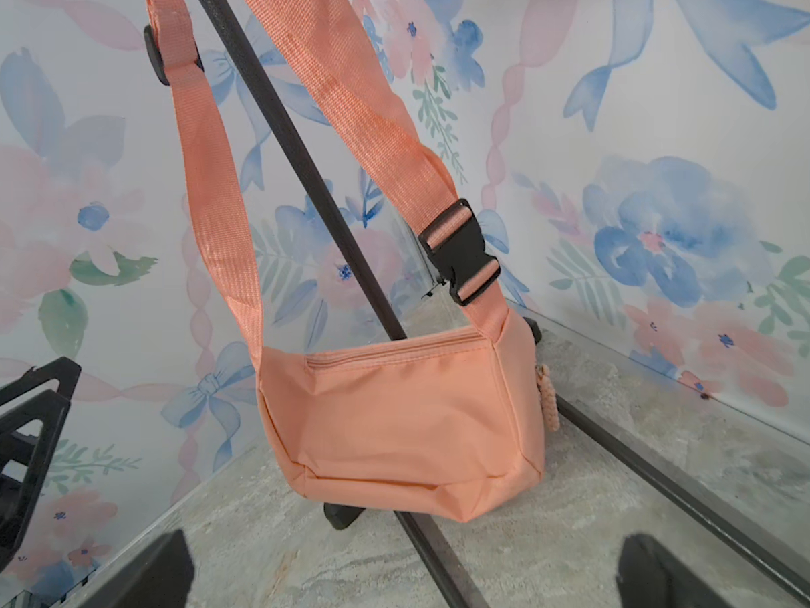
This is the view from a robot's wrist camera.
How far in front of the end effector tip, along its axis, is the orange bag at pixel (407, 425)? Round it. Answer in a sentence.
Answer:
Measured along the approach axis, the fingertips are short of the orange bag at pixel (407, 425) by 26 centimeters.
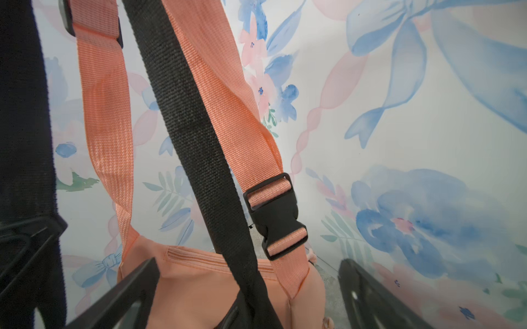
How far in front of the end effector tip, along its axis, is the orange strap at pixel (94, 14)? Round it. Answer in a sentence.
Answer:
Measured along the approach axis, the fingertips are short of the orange strap at pixel (94, 14) by 11 centimeters.
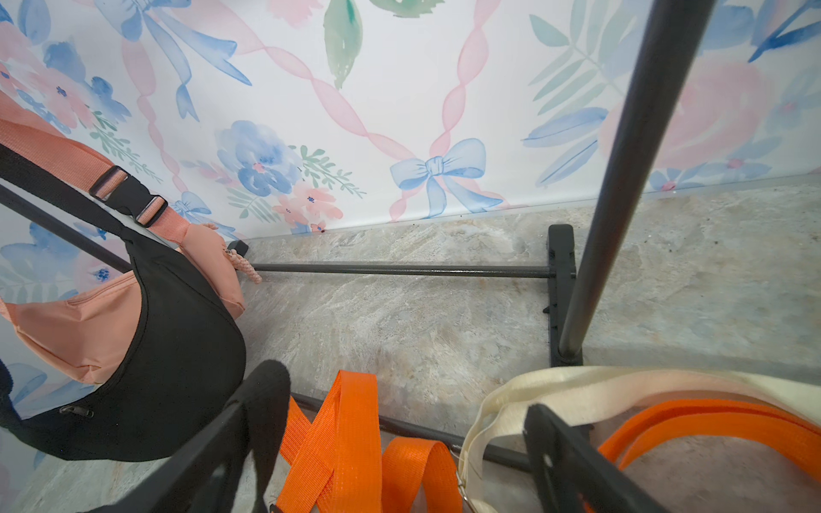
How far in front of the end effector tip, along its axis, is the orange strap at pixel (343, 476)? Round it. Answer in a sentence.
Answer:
Measured along the approach axis, the fingertips are short of the orange strap at pixel (343, 476) by 7 centimeters.
